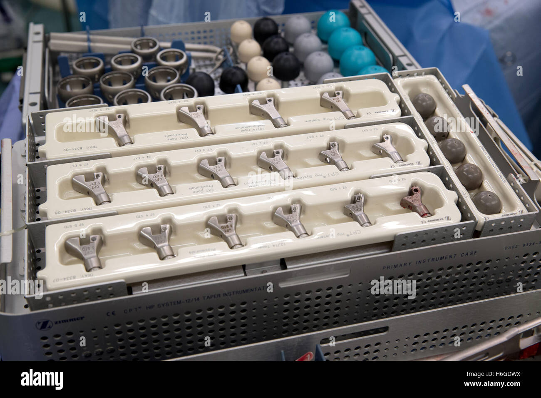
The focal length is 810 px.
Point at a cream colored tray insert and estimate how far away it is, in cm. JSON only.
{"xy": [248, 230], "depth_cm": 70.1}
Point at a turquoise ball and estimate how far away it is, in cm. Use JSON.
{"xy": [356, 59], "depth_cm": 91.9}
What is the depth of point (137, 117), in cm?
76.1
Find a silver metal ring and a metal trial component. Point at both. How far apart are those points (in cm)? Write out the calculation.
Silver metal ring: at (178, 92), depth ≈ 86.2 cm
Metal trial component: at (131, 97), depth ≈ 85.5 cm
Gap in the image plane ≈ 4.9 cm
Depth gap = 86.2 − 85.5 = 0.7 cm
Straight-line distance = √(gap in the image plane² + depth gap²) = √(4.9² + 0.7²) = 4.9 cm
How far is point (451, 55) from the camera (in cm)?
108.2
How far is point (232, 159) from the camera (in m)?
0.729
